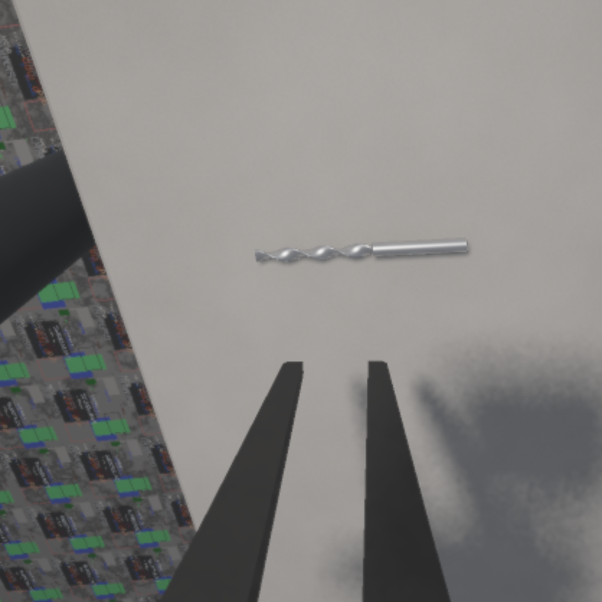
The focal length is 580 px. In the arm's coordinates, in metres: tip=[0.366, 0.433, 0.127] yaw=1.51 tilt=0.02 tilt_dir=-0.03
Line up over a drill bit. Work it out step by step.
Drill bit: at (372, 249)
Going straight down, the gripper lands at: (345, 278)
Error right in the picture ≈ 0.008 m
Error up in the picture ≈ 0.012 m
Picture right, in the arm's axes = (cos(yaw), sin(yaw)) = (cos(1.51), sin(1.51)) = (0.061, 0.998)
Picture up, in the arm's axes = (-sin(yaw), cos(yaw)) = (-0.998, 0.061)
Move = error right * picture right + error up * picture up = 0.008 * (0.061, 0.998) + 0.012 * (-0.998, 0.061) = (-0.011, 0.009) m
Goal = tip + move = (0.366, 0.433) + (-0.011, 0.009) = (0.355, 0.442) m
Length of the move = sqrt((-0.011)^2 + 0.009^2) = 0.014 m
Lined up to begin with (within 0.02 m)? 0.014 < 0.02, so yes
